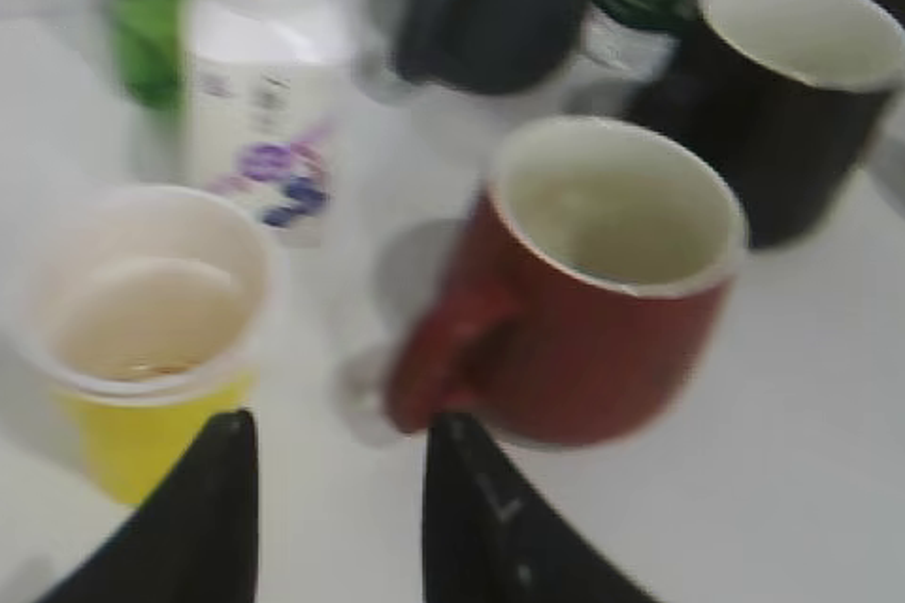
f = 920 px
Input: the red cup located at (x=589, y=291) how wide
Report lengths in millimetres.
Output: 80mm.
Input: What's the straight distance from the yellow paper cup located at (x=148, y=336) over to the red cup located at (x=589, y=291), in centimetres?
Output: 13cm.
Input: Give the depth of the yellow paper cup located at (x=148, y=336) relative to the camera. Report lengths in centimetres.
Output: 28cm.
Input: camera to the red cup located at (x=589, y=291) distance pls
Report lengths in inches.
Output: 10in.
